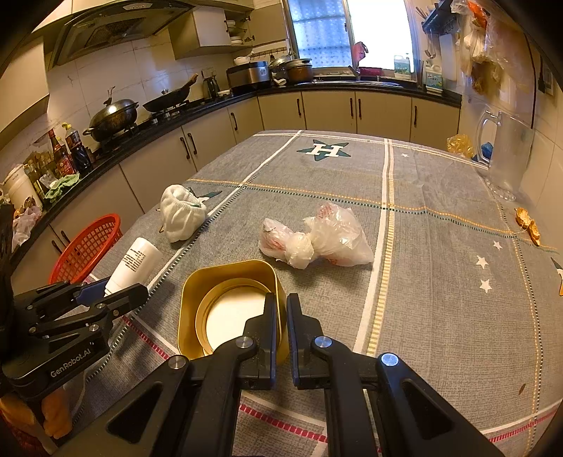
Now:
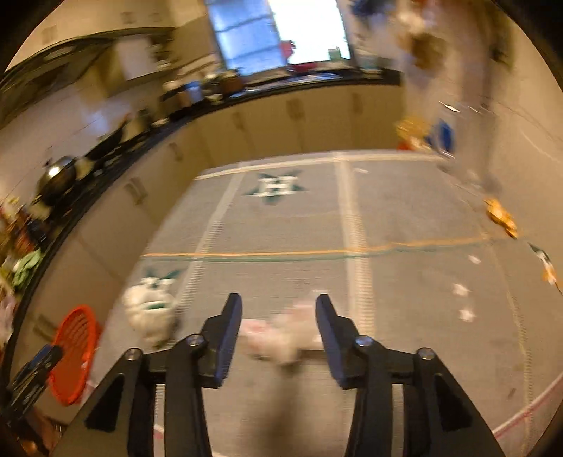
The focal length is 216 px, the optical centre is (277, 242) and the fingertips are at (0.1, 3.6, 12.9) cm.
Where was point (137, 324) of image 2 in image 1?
[168, 214]
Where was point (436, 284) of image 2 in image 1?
[458, 250]
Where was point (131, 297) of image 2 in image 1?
[170, 190]
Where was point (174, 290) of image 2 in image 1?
[210, 204]
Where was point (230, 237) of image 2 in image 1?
[274, 175]
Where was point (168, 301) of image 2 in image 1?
[203, 205]
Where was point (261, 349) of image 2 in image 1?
[280, 247]
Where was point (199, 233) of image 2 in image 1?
[245, 169]
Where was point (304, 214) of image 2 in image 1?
[347, 171]
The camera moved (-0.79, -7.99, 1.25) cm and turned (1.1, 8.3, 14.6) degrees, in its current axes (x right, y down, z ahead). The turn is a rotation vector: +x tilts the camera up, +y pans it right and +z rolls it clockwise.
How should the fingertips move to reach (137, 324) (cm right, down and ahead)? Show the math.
Same point in image 1: (168, 214)
Lens distortion: too large to triangulate
Depth by eye ≈ 18.4 cm
Right of the camera ≈ -15.0 cm
Down from the camera ≈ 8.8 cm
From the fingertips = (right, down, depth) - fingertips = (-15.0, 8.8, 18.4) - (0.1, 3.6, 12.9) = (-15.1, 5.2, 5.5) cm
Between the fingers? no
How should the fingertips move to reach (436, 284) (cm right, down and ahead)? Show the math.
Same point in image 1: (458, 250)
Lens distortion: too large to triangulate
Depth by eye ≈ 18.4 cm
Right of the camera ≈ 17.2 cm
Down from the camera ≈ 4.6 cm
From the fingertips = (right, down, depth) - fingertips = (17.2, 4.6, 18.4) - (0.1, 3.6, 12.9) = (17.1, 1.0, 5.5) cm
Between the fingers? no
